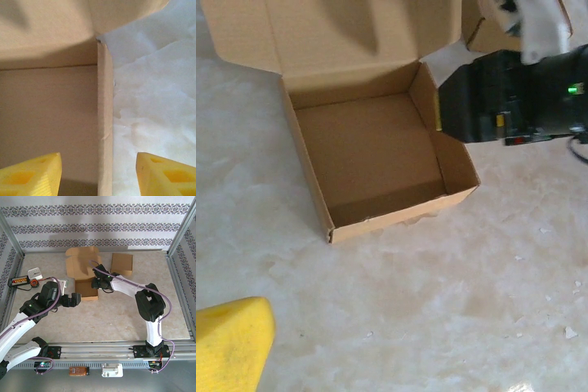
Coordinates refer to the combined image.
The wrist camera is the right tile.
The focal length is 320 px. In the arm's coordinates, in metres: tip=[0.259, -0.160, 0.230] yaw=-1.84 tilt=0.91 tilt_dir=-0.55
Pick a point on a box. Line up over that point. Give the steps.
Box: pixel (371, 151)
Where the gripper would land: (348, 329)
Error right in the picture ≈ 0.005 m
Error up in the picture ≈ 0.181 m
Picture right, in the arm's axes = (cos(yaw), sin(yaw)) = (cos(-1.84), sin(-1.84)) = (-0.266, -0.964)
Picture up, in the arm's axes = (-sin(yaw), cos(yaw)) = (0.964, -0.266)
Move = error right × picture right + error up × picture up = 0.005 × (-0.266, -0.964) + 0.181 × (0.964, -0.266) = (0.173, -0.053) m
New position = tip + move = (0.259, -0.160) + (0.173, -0.053) = (0.432, -0.213) m
Length of the move = √(0.173² + (-0.053)²) = 0.181 m
Lined up before the move (within 0.02 m)? 0.181 ≥ 0.02, so no
